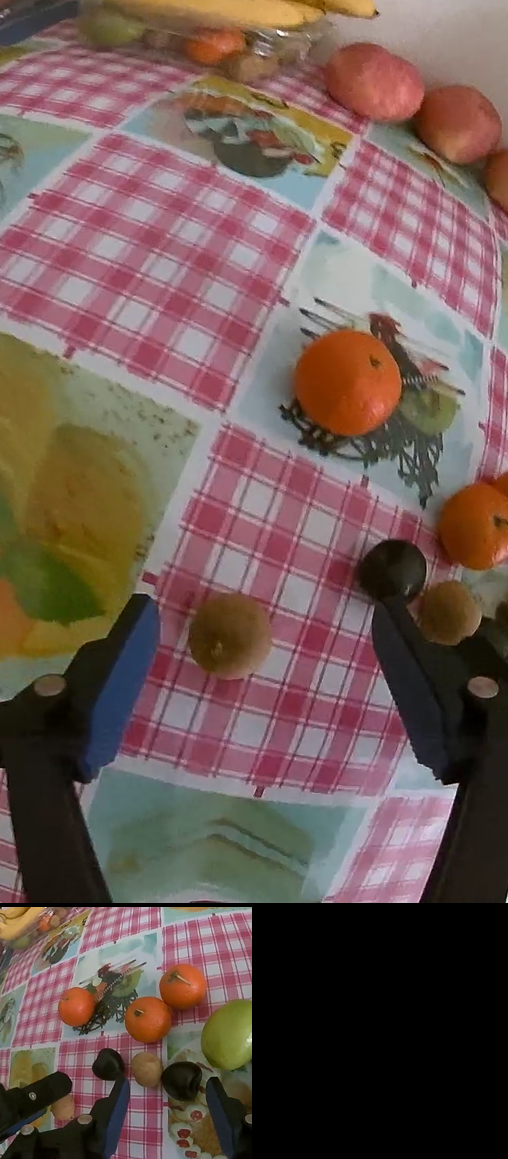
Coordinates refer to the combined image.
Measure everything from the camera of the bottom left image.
What's the depth of pixel 100,1001 in this frame in mm? Answer in a sentence.

I'd say 210 mm.

Find the depth of the brown kiwi at 148,1069. Report lengths in mm. Tell me briefly.

Estimated at 136 mm.

Would pixel 171,1036 be farther from the viewpoint than the dark fruit at 181,1081? Return a boolean.

true

Estimate the distance between the camera and pixel 21,961. Report lengths in mm. Answer in a sentence.

It's about 375 mm away.

depth of the green mango at 232,1034
Report lengths in mm. Tell me briefly.

Close to 103 mm.

dist pixel 100,1001 to the green mango at 232,1034 in mm? Answer in a sentence.

It comes to 143 mm.

